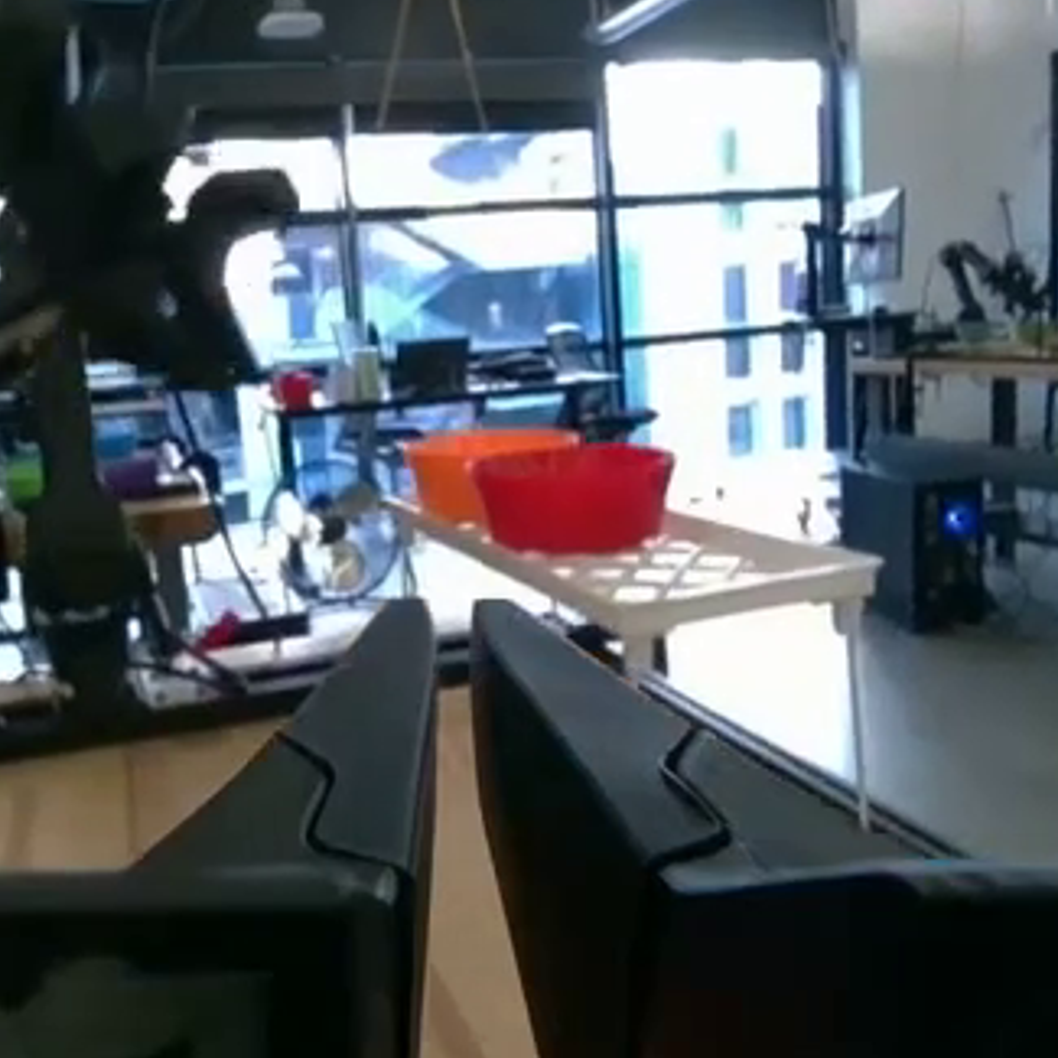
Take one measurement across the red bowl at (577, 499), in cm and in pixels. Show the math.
True size ≈ 10.3 cm
Opposite edges: (480, 498), (665, 498)
Size in the image = 665 - 480 = 185 px
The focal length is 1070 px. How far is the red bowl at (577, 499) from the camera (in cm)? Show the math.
Depth = focal length * true size / size in the image = 1070 * 10.3 / 185 = 59.6 cm
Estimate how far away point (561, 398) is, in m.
4.14
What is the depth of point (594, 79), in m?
4.42
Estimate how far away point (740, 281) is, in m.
4.54
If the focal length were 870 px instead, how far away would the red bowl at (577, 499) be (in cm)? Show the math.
Depth = focal length * true size / size in the image = 870 * 10.3 / 185 = 48.4 cm
